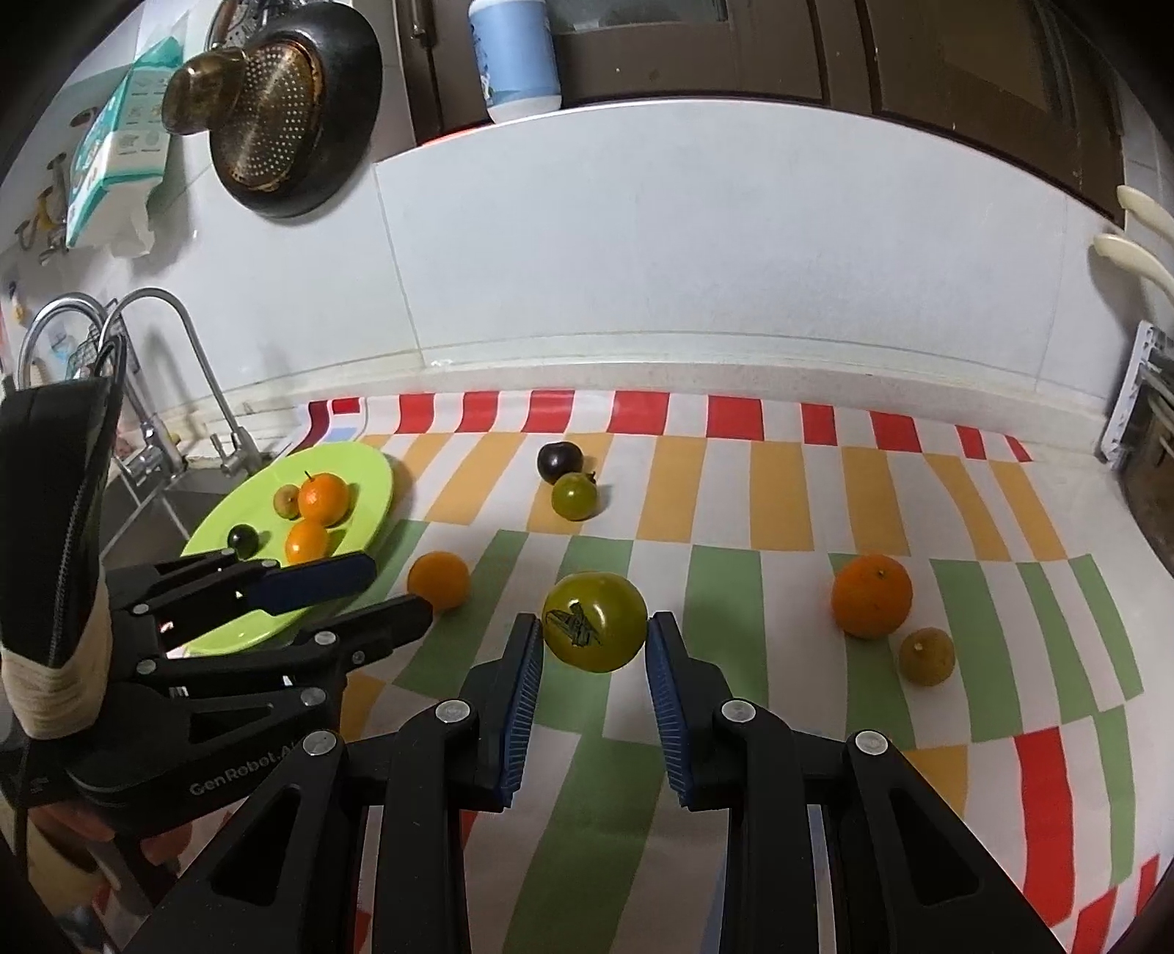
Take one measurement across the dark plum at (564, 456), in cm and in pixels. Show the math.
True size ≈ 3.1 cm
Edge pixels: (538, 469), (580, 450)
Size in the image = √((580 − 538)² + (469 − 450)²) = 46 px
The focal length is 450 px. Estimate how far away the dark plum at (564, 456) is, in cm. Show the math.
Depth = focal length × true size / size in the image = 450 × 3.1 / 46 = 30.3 cm
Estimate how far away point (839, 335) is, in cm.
30.0
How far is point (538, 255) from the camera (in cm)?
31.0
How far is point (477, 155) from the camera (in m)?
0.258
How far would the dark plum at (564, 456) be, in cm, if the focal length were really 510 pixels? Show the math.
Depth = focal length × true size / size in the image = 510 × 3.1 / 46 = 34.4 cm
